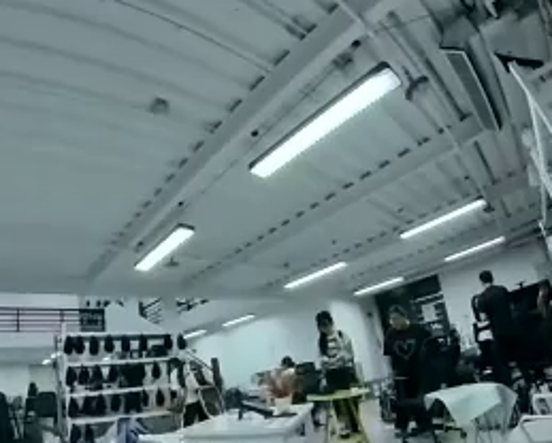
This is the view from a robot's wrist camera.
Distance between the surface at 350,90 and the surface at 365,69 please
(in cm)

49.1 cm.

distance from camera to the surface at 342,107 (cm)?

220.4 cm.

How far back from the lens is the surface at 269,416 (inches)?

62.7 in.

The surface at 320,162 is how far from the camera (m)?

3.444 m.

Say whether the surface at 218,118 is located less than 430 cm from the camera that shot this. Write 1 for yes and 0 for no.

1

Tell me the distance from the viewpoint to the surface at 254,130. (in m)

2.767 m.

